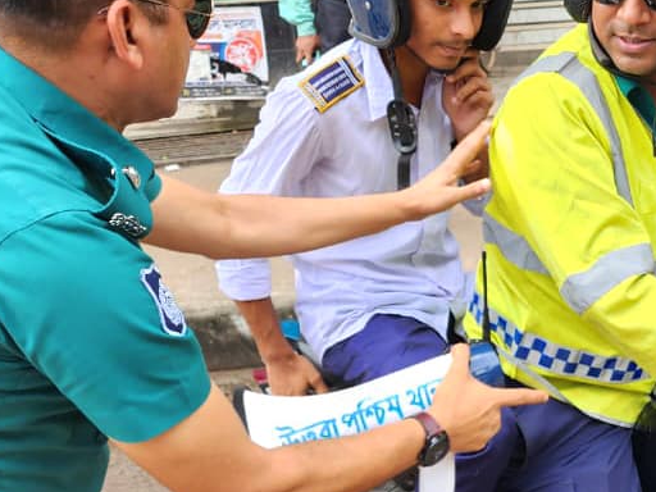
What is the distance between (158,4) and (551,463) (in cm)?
112

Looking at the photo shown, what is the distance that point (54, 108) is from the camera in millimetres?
1543

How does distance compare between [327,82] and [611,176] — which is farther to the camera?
[327,82]

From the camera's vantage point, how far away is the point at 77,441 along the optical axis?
1.66 m

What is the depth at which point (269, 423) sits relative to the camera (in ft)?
6.31

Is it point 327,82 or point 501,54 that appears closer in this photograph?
point 327,82

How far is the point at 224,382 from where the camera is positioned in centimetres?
494

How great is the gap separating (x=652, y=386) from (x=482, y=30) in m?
0.91

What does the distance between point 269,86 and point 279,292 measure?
3.64m

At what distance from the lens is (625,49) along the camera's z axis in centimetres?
192

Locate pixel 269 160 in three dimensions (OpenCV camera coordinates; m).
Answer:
(-0.12, -0.19, 2.54)

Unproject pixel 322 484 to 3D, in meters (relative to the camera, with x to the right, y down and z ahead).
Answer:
(-0.01, 0.34, 1.61)

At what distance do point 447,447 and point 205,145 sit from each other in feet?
21.5

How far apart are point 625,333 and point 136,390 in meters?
0.80

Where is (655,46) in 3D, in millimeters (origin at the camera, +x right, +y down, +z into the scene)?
(578, -355, 1905)

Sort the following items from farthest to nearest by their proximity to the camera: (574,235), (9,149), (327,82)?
(327,82)
(574,235)
(9,149)

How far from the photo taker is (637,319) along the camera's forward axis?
1.76m

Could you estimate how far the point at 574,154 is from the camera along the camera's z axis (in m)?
1.85

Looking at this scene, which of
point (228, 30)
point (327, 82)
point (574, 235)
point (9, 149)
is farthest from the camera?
point (228, 30)

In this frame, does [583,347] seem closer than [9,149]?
No

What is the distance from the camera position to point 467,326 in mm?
2312

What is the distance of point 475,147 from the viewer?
216 cm

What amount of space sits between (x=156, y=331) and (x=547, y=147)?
0.77 meters
